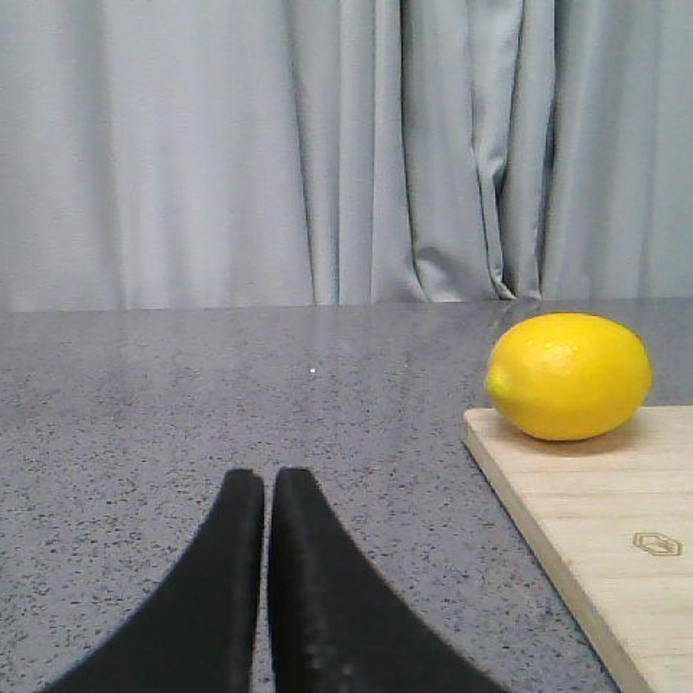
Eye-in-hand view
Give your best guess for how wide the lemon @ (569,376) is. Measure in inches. I'd estimate 3.1 in.
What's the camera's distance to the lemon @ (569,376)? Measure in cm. Somewhere near 34.3 cm.
